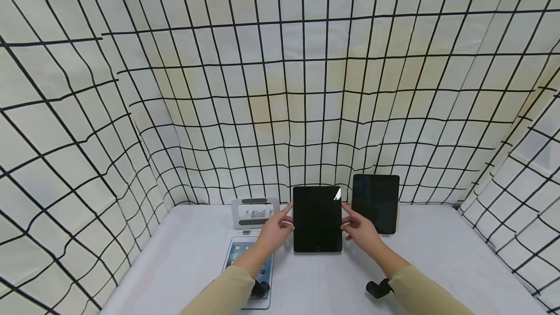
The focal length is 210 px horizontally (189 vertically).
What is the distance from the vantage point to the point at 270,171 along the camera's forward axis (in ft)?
2.346

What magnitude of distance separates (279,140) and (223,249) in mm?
387

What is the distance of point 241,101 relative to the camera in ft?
1.872

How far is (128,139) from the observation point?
0.520m

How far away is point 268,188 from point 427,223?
0.519 meters

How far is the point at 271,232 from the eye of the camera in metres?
0.520

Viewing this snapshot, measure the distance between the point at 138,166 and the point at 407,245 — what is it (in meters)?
0.774

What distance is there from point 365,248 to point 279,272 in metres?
0.230

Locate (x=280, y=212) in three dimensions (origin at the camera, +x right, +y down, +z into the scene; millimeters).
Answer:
(-23, 163, 562)

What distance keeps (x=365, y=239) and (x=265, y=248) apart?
237mm

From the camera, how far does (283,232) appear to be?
544 mm

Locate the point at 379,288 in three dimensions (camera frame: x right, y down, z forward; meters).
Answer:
(0.199, 0.324, 0.472)

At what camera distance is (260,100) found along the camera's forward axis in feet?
1.872

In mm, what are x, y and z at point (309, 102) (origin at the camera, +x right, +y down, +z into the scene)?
(54, -163, 571)

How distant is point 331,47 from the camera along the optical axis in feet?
1.623

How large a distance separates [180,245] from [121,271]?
0.137 meters

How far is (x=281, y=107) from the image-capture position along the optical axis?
1.925ft

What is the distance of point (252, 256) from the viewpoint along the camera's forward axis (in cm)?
46.0
